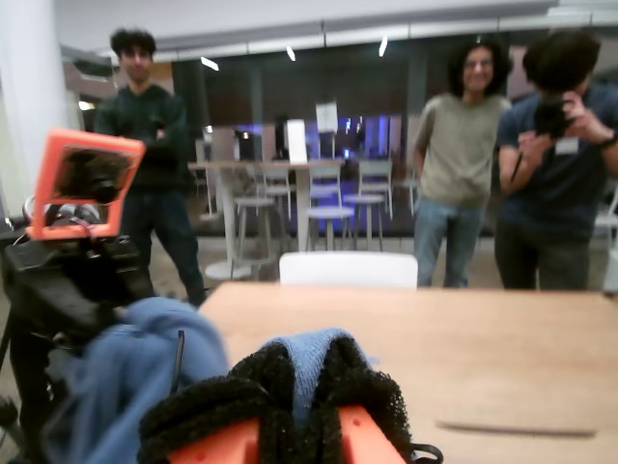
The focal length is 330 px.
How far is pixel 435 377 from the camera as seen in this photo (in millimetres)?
589

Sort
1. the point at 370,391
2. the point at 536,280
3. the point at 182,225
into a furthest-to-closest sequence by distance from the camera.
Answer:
the point at 182,225 > the point at 536,280 > the point at 370,391

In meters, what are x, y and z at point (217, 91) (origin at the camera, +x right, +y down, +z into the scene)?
(-0.723, -1.580, 3.715)

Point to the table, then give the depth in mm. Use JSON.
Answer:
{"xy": [541, 338], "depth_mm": 682}

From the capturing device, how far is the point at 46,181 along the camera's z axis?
7.13 inches

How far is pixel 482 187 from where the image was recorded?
156.0cm

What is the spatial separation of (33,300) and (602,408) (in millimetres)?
744

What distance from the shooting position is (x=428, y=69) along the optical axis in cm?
340.0

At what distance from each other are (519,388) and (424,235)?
4.042 feet

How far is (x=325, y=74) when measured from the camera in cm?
355.0

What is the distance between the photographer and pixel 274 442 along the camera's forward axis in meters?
0.073

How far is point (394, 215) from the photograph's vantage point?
339.2 centimetres

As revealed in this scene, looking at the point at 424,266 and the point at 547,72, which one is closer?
the point at 547,72

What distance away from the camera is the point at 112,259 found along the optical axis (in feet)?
0.692

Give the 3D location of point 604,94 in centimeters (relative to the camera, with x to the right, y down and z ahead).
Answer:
(101.9, -43.1, 100.2)

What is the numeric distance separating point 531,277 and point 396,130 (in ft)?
8.231

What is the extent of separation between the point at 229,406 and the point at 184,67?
4.212 m

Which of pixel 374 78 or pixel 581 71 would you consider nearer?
pixel 581 71
